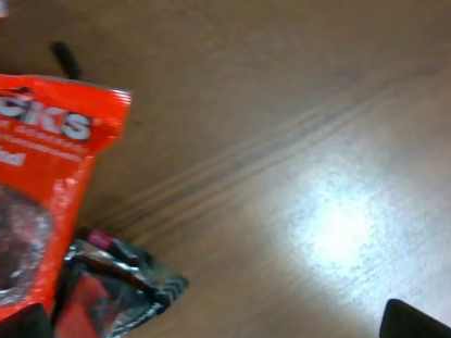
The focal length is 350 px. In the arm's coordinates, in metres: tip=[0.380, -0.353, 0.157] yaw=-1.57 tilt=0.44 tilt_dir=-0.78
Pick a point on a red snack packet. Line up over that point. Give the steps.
Red snack packet: at (3, 136)
Spot straight below the gripper: (144, 210)
Offset right in the image ≈ -0.077 m
Offset up in the image ≈ 0.050 m
Image right, in the arm's axes = (cos(yaw), sin(yaw)) = (cos(-1.57), sin(-1.57)) = (0.001, -1.000)
Image up, in the arm's axes = (-sin(yaw), cos(yaw)) = (1.000, 0.001)
Move = offset right × image right + offset up × image up = -0.077 × (0.001, -1.000) + 0.050 × (1.000, 0.001) = (0.050, 0.077) m
Target = tip + move = (0.380, -0.353) + (0.050, 0.077) = (0.430, -0.276) m
Distance to move = √(0.050² + 0.077²) = 0.092 m
Lined up before the move (within 0.02 m)? 0.092 ≥ 0.02, so no
